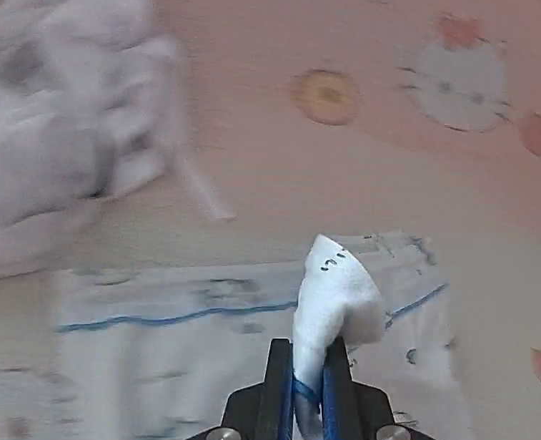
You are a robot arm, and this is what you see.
Question: What is the true 3D distance from pixel (350, 197) to pixel (133, 239)? I need it in inches.
Answer: 7.4

Question: Let me know the depth of pixel (142, 209). I need it in inches.
Answer: 11.8

Question: Would you say pixel (241, 20) lies more than 40 inches from where the camera is?
Answer: No

Question: Is pixel (350, 197) nearer to the point the photo was taken from than pixel (133, 239)?
Answer: No

Question: How far is pixel (88, 181) from me, looking through this camera? I need it in inches.
Answer: 11.2

Question: Tell me the distance from the viewpoint to pixel (518, 383). I need it in inches.
Answer: 12.0

Question: Find the depth of pixel (85, 120). I need it in inches.
Answer: 11.4

